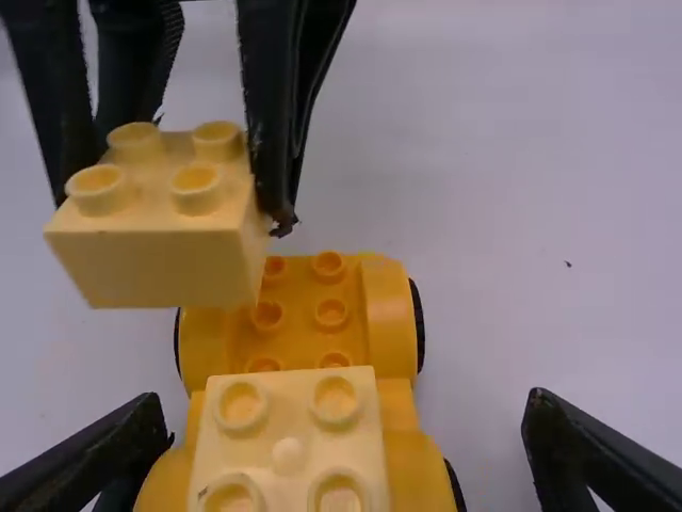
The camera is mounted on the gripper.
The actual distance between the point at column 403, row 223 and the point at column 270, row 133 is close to 9.7 cm.
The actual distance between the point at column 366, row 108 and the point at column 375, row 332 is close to 16.1 cm.
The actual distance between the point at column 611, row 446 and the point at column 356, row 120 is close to 18.5 cm.
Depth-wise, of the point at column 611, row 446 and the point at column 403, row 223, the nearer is the point at column 611, row 446.
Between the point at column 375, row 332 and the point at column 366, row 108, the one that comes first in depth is the point at column 375, row 332.
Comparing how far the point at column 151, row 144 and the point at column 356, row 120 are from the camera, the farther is the point at column 356, row 120.
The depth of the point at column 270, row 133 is 7.2 cm.
